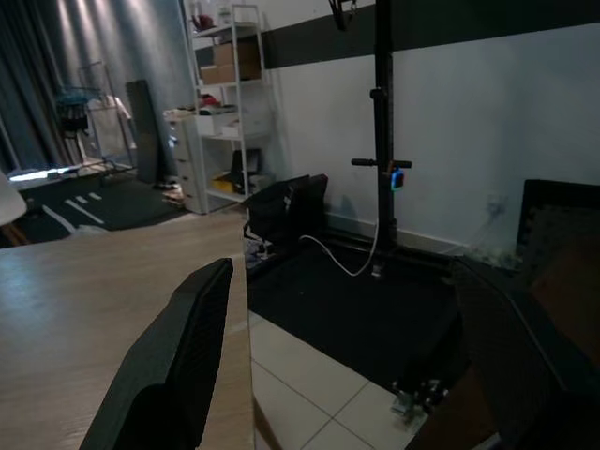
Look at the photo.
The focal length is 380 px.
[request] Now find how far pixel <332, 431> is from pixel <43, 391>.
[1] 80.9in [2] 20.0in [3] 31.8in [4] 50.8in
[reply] [3]
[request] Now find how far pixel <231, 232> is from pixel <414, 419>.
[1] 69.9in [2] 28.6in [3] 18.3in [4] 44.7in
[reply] [2]
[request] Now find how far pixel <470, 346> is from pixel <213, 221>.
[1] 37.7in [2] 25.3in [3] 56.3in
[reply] [2]
